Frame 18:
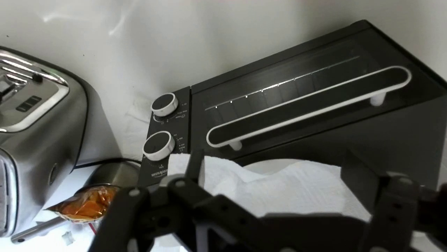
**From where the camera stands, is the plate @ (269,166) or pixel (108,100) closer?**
plate @ (269,166)

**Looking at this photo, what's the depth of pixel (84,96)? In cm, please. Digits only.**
42.9

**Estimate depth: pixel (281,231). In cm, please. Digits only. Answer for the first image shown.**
8.1

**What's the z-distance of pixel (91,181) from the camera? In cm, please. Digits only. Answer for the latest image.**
50.9

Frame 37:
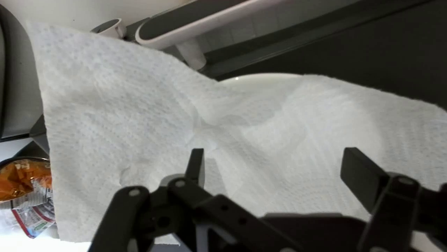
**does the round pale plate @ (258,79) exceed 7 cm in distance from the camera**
Yes.

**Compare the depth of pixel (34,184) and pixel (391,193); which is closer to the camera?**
pixel (391,193)

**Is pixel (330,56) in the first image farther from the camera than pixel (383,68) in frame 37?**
Yes.

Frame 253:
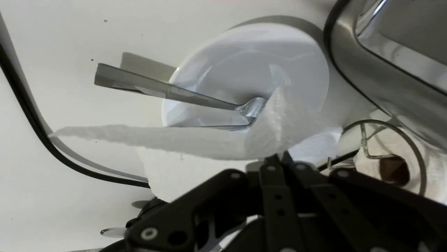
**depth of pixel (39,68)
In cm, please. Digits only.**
19.5

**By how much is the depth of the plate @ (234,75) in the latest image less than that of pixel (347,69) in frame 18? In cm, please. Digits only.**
9.9

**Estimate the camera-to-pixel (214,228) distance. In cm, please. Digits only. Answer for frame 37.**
8.7

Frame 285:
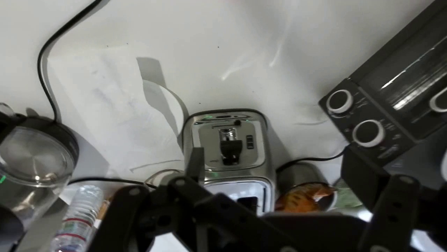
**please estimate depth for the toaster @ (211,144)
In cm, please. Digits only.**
46.9

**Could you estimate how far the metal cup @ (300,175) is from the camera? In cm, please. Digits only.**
60.3

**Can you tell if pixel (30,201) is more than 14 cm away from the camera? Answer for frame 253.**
Yes.

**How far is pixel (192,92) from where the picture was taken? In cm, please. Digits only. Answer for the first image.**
41.7

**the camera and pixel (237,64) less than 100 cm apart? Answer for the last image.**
Yes.

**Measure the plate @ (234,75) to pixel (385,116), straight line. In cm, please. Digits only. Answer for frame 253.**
23.2

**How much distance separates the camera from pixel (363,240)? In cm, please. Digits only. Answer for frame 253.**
7.3

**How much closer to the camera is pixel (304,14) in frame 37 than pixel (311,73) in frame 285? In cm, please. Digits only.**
34.6

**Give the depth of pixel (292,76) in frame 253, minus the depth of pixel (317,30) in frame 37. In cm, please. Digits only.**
9.7

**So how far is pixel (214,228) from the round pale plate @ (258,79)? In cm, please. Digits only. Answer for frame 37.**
8.6

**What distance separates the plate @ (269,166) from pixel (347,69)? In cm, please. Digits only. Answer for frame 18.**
17.4

